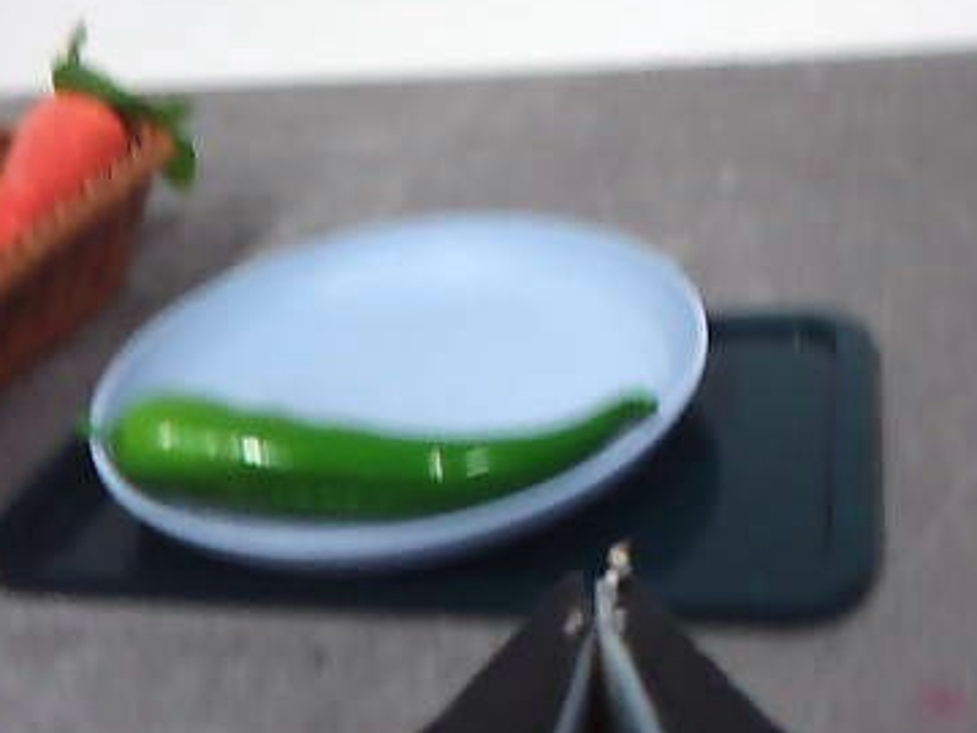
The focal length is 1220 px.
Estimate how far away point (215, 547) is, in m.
0.34
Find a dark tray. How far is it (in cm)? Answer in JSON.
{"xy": [753, 511], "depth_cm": 35.9}
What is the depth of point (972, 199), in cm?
53.2
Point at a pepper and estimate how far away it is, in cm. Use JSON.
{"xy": [191, 449], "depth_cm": 35.1}
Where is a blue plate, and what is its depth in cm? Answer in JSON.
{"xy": [470, 321], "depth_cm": 46.3}
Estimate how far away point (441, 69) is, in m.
0.78
